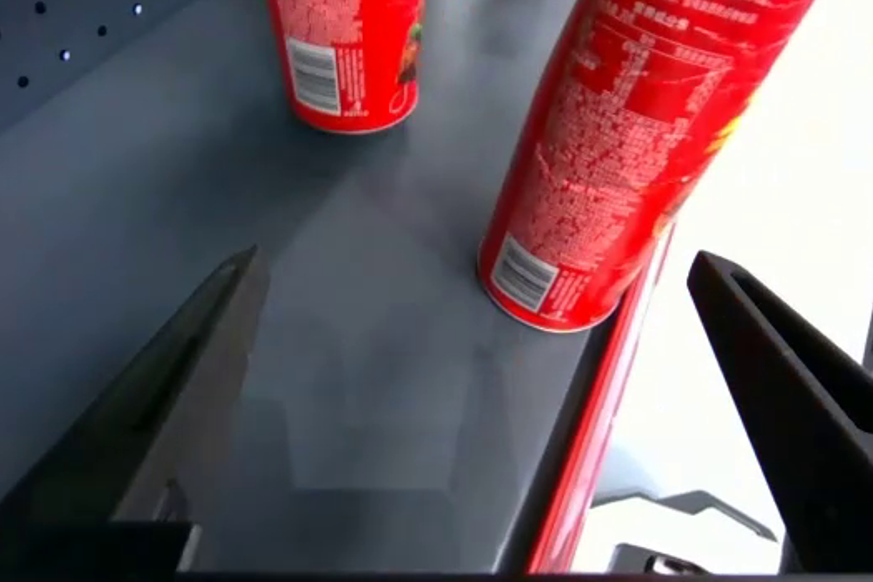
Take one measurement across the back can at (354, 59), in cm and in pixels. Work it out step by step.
Physical size: about 5.9 cm
Edge pixels: (281, 59), (418, 59)
Size in the image = 418 - 281 = 137 px
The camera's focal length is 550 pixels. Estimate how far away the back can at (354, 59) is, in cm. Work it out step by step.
Distance from the camera = focal length * physical size / size in the image = 550 * 5.9 / 137 = 23.7 cm
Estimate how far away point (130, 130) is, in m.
0.27
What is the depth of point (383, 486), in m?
0.19
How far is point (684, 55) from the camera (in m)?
0.13
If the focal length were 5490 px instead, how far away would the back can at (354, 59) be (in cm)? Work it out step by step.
Distance from the camera = focal length * physical size / size in the image = 5490 * 5.9 / 137 = 236.4 cm
